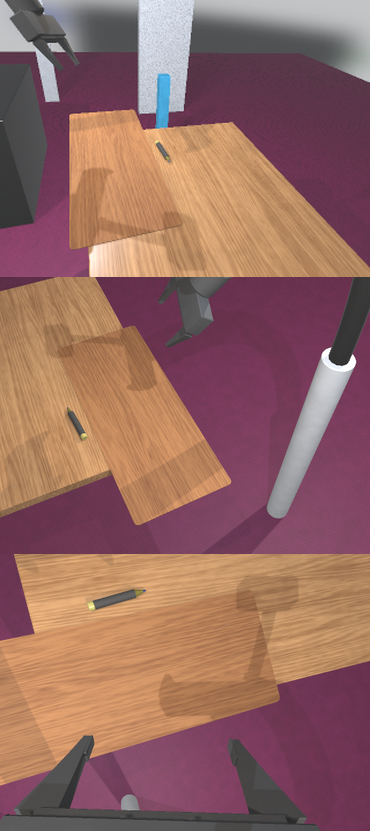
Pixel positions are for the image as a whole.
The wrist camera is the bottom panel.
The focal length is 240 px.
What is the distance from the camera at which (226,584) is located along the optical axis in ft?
1.641

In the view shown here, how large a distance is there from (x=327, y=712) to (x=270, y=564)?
1410 millimetres

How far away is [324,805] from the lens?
1.609 m

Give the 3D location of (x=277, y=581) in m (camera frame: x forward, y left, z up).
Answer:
(0.534, -0.185, 0.223)

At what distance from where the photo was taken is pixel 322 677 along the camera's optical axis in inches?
66.04

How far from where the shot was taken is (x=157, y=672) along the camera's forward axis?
0.444 metres

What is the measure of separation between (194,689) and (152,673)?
0.085 metres

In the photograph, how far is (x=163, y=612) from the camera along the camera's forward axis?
457mm

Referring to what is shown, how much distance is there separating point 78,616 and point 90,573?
79 millimetres

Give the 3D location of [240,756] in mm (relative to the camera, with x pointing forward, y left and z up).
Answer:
(169, -38, -44)

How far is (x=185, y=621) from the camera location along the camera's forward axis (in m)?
0.468

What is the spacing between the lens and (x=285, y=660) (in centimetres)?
52.5

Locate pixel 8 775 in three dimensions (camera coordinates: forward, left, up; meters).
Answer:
(0.357, 0.288, -0.136)

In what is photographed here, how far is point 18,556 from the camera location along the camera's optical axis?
394 mm

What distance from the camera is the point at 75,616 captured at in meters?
0.412

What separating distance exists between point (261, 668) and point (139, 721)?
0.868 feet

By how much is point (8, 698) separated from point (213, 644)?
0.373 meters
